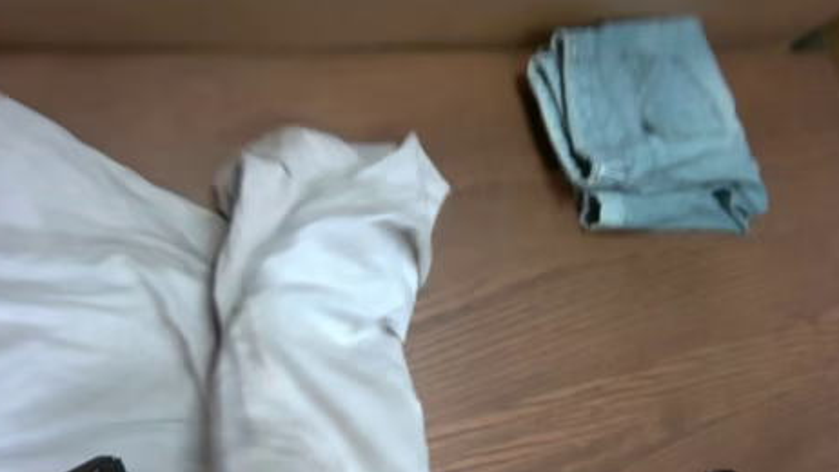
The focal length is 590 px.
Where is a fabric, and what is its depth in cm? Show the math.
Position in the image: (627, 86)
Endpoints: (607, 25), (681, 230)
Size in the image = √((681 − 607)² + (230 − 25)²) = 218 px
True size ≈ 24.5 cm
Depth = focal length × true size ÷ size in the image = 590 × 24.5 ÷ 218 = 66.3 cm
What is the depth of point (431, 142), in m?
0.593
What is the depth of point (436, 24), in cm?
58.4
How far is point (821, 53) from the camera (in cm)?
90.1
